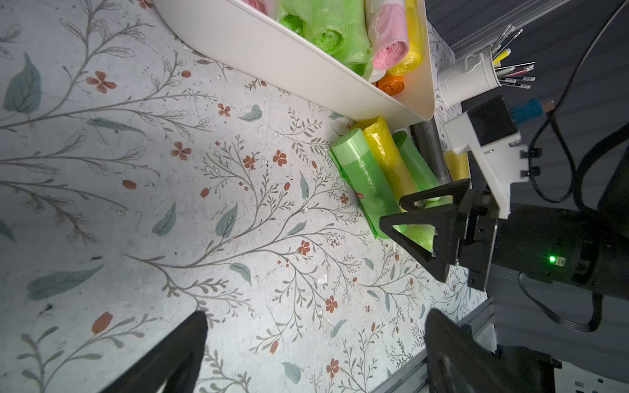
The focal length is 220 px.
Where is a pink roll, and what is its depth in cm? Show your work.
Position in the image: (390, 44)
Endpoints: (368, 35), (407, 31)
Size in pixels = √((407 − 368)² + (35 − 31)²) = 39 px
Actual size ≈ 4.6 cm
Distance from the camera = focal length × actual size ÷ size in pixels = 220 × 4.6 ÷ 39 = 25.9 cm
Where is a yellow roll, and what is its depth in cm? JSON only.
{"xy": [383, 148], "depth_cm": 28.9}
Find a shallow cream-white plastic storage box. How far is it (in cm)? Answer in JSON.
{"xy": [237, 36], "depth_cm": 17.0}
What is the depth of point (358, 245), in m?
0.301
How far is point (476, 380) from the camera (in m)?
0.066
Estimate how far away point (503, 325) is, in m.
0.610
